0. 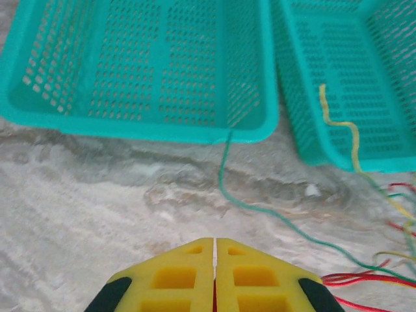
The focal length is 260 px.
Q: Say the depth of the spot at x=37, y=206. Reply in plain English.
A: Relative to the camera, the spot at x=37, y=206 sits at a depth of 11.4 in.
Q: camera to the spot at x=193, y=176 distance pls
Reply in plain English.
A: From where the picture was taken, the spot at x=193, y=176 is about 13.0 in away.
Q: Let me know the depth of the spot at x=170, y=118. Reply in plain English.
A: Looking through the camera, the spot at x=170, y=118 is about 13.7 in away.
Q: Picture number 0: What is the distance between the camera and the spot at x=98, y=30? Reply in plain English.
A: The distance between the camera and the spot at x=98, y=30 comes out to 14.7 in.
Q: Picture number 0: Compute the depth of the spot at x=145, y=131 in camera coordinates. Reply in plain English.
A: The range from the camera to the spot at x=145, y=131 is 9.0 in.
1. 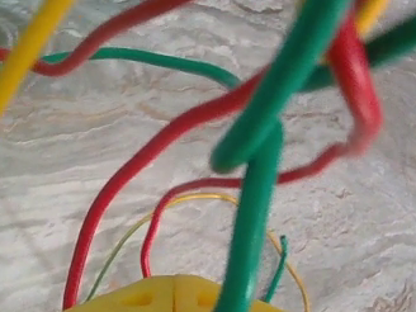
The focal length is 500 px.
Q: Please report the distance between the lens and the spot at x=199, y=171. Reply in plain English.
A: As far as I can tell, the spot at x=199, y=171 is 10.1 in from the camera.
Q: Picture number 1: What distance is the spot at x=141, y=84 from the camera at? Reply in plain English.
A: Relative to the camera, the spot at x=141, y=84 sits at a depth of 10.0 in.
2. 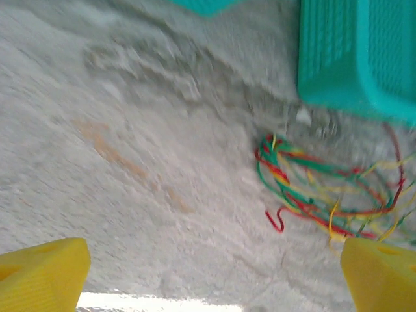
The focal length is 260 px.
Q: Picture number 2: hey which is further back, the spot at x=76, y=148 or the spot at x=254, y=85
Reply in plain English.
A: Of the spot at x=76, y=148 and the spot at x=254, y=85, the more remote from the camera is the spot at x=254, y=85.
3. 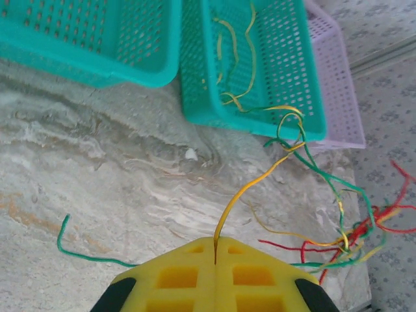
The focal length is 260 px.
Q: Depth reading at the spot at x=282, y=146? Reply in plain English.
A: The image puts the spot at x=282, y=146 at a depth of 20.6 in.
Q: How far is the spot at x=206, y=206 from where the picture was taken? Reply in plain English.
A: Along the camera's viewing axis, the spot at x=206, y=206 is 14.6 in out.
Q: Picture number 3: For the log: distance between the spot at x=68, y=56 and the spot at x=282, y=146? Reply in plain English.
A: The spot at x=68, y=56 and the spot at x=282, y=146 sit about 16.8 in from each other.
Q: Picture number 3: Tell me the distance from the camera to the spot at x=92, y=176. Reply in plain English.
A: Relative to the camera, the spot at x=92, y=176 sits at a depth of 10.9 in.
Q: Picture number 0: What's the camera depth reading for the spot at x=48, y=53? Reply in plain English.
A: The depth of the spot at x=48, y=53 is 10.9 in.
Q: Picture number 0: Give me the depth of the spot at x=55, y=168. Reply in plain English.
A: The spot at x=55, y=168 has a depth from the camera of 12.0 in.
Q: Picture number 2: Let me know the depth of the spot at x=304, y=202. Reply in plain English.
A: The spot at x=304, y=202 appears at a camera distance of 10.9 in.
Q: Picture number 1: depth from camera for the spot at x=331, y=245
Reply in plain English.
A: From where the picture was taken, the spot at x=331, y=245 is about 11.3 in away.
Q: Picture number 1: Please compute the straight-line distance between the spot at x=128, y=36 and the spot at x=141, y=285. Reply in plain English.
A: In the real scene, the spot at x=128, y=36 and the spot at x=141, y=285 are separated by 7.7 in, point to point.
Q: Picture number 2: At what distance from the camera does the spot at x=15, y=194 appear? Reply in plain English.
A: The image puts the spot at x=15, y=194 at a depth of 7.1 in.
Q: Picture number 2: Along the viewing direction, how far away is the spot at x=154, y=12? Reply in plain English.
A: The camera is separated from the spot at x=154, y=12 by 9.0 in.
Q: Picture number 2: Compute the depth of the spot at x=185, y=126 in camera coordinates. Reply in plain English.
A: The distance between the lens and the spot at x=185, y=126 is 9.2 in.
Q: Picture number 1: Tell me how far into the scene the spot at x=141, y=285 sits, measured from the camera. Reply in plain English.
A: The spot at x=141, y=285 sits 3.4 in from the camera.
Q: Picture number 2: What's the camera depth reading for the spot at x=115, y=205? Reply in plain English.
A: The z-distance from the camera to the spot at x=115, y=205 is 8.1 in.
